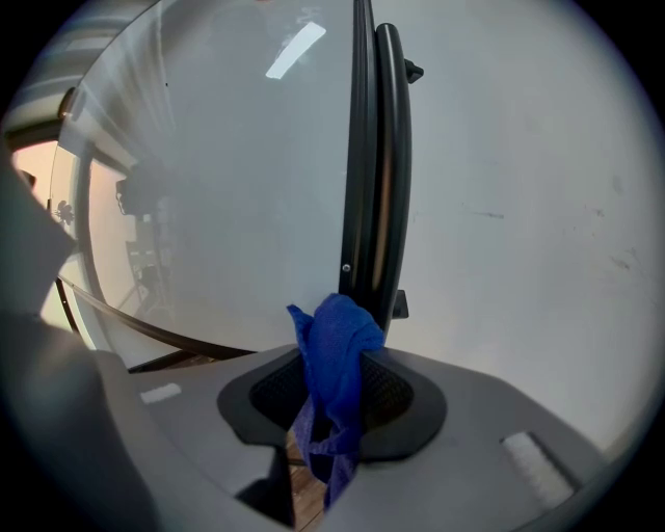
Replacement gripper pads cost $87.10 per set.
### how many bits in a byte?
Eight bits

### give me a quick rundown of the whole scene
A grey gripper with dark finger pads is holding a blue cloth in front of a glossy white panel with a black vertical edge. To the right is a plain pale surface with a few scuff marks. The panel reflects light and parts of the room, and the wide-angle lens darkens the corners.

### What's the depth to the cloth at (334,353)?
8.0 centimetres

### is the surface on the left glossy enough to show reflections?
Yes, there are visible reflections in it.

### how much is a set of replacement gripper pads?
A set costs $87.10.

### Distance of the vertical black frame bar at (373,156) from the lens?
8.7 centimetres

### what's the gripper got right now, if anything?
It's holding a blue cloth.

### Which of the two, the surface at (257,292) or the surface at (262,153), is further from the camera?
the surface at (257,292)

